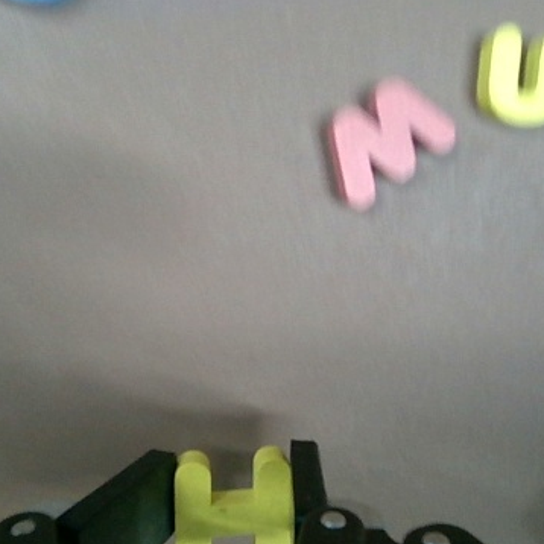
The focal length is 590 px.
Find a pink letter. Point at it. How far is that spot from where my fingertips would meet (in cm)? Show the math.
Where the fingertips would meet: at (227, 492), depth ≈ 16.4 cm
Pink letter: at (366, 142), depth ≈ 16.0 cm
Forward = object depth - fingertip depth = 16.0 - 16.4 = -0.4 cm
Right of the fingertips ≈ 3.8 cm
Down from the fingertips ≈ -9.7 cm
Distance = √(forward² + right² + down²) = √((-0.4)² + 3.8² + (-9.7)²) = 10.4 cm
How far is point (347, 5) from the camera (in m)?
0.16
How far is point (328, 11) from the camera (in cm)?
16.1
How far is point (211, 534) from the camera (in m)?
0.14
